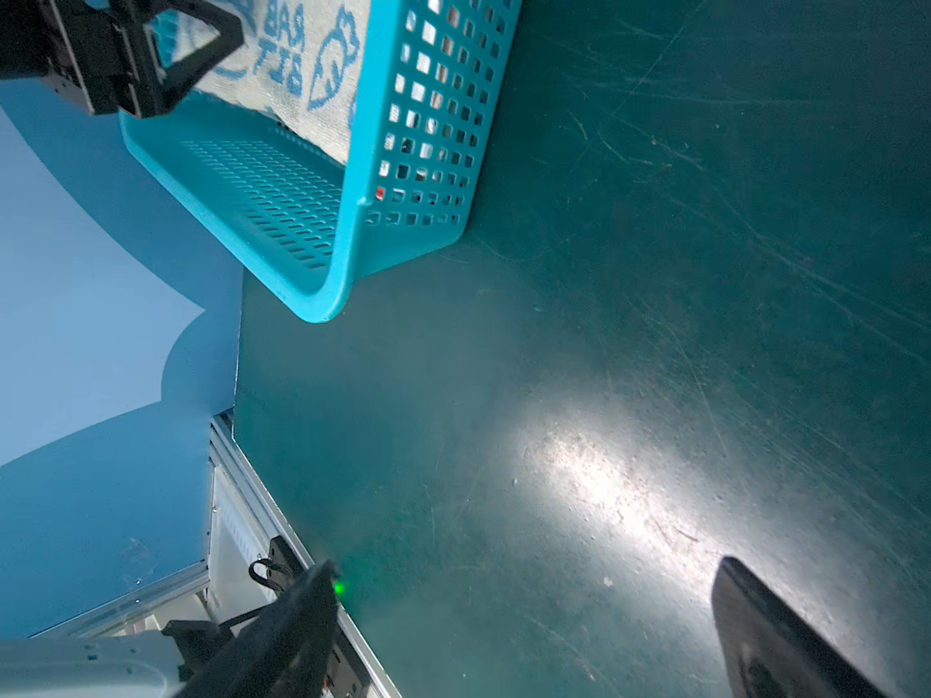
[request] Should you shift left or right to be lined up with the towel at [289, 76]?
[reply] Left
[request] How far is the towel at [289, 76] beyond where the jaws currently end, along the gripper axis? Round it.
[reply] 29cm
